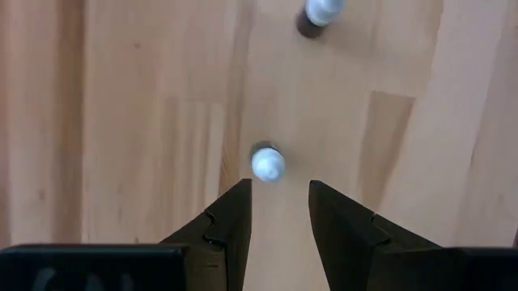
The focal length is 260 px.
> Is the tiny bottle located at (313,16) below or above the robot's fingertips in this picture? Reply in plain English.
The tiny bottle located at (313,16) appears above the robot's fingertips in the picture.
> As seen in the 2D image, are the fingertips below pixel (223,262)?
No.
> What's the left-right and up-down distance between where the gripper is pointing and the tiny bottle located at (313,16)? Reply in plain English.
1.7 centimeters to the right and 7.3 centimeters up in the gripper's own frame.
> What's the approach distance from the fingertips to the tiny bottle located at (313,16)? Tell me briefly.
Approximately 5.3 centimeters.
